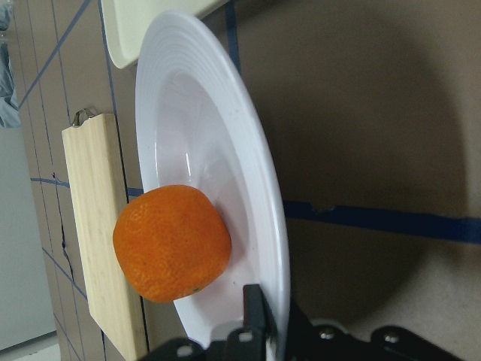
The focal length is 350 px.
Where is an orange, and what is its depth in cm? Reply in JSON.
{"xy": [173, 240], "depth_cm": 19.1}
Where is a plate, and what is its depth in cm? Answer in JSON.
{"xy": [201, 139], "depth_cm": 23.0}
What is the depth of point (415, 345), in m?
0.10
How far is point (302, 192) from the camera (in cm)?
18.8
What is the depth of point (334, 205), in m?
0.17
